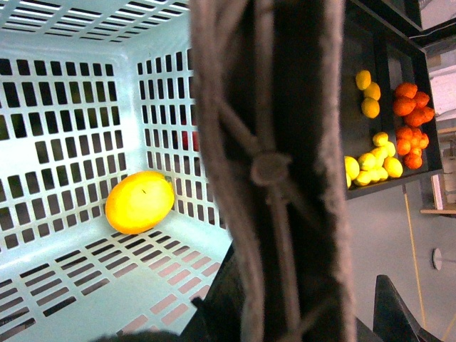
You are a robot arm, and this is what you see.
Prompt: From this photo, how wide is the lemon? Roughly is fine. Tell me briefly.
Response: Around 8 centimeters, I'd say.

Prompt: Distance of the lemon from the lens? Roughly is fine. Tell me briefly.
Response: It's roughly 31 centimeters from the lens.

